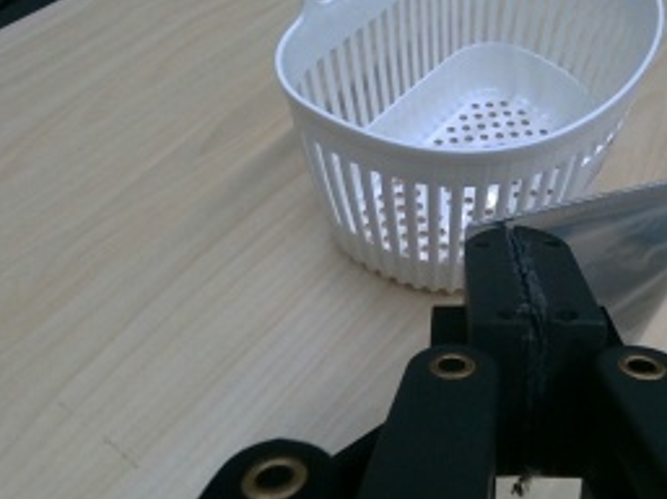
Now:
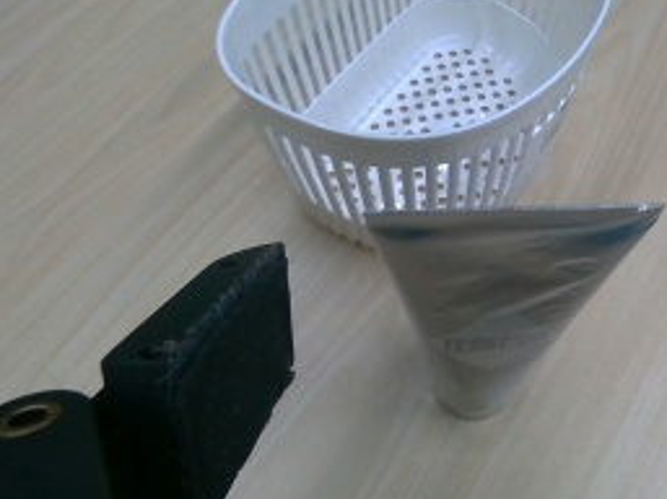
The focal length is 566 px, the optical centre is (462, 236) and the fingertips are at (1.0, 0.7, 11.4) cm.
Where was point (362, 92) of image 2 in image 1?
[401, 134]
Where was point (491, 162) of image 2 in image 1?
[539, 191]
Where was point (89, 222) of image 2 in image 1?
[119, 248]
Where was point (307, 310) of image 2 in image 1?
[336, 345]
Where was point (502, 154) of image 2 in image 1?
[550, 184]
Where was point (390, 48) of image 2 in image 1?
[430, 94]
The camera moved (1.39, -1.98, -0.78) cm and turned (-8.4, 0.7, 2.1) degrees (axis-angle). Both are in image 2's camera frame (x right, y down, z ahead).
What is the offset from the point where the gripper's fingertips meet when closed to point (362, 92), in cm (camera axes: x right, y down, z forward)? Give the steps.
Match in image 1: (401, 134)
Lens distortion: small
With the camera's turn undone = (401, 134) rotated by (8.4, -0.7, -2.1) degrees = (386, 48)
Parallax in y = 48 - 92 = -44 px
Pixels from centre = 48 - 236 = -188 px
Depth = (focal length * move down - pixels from centre * move ahead) / parallax = (566 * (-1.98) - (-188) * (-0.78)) / (-44) = (-1120.68 - 146.64) / (-44) = -1267.32 / (-44) = 28.8 cm
Right of the camera = (x - centre x) * depth / focal length = (362 - 462) * 28.8 / 566 = -5.1 cm
Down from the camera = (y - centre y) * depth / focal length = (92 - 236) * 28.8 / 566 = -7.3 cm
From the fingertips = (right, down, depth) - fingertips = (-5.1, -7.3, 28.8) - (1.0, 0.7, 11.4) = (-6.1, -8.0, 17.4) cm
Would closing now pinch that exact spot? no
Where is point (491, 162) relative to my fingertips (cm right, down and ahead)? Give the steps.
Match in image 1: (539, 191)
Lens distortion: small
With the camera's turn undone = (539, 191) rotated by (8.4, -0.7, -2.1) degrees = (530, 103)
Parallax in y = 103 - 162 = -59 px
Pixels from centre = 103 - 236 = -133 px
Depth = (focal length * move down - pixels from centre * move ahead) / parallax = (566 * (-1.98) - (-133) * (-0.78)) / (-59) = (-1120.68 - 103.74) / (-59) = -1224.42 / (-59) = 20.8 cm
Right of the camera = (x - centre x) * depth / focal length = (491 - 462) * 20.8 / 566 = 1.1 cm
Down from the camera = (y - centre y) * depth / focal length = (162 - 236) * 20.8 / 566 = -2.7 cm
From the fingertips = (right, down, depth) - fingertips = (1.1, -2.7, 20.8) - (1.0, 0.7, 11.4) = (0.1, -3.4, 9.4) cm
Would closing now pinch that exact spot? no
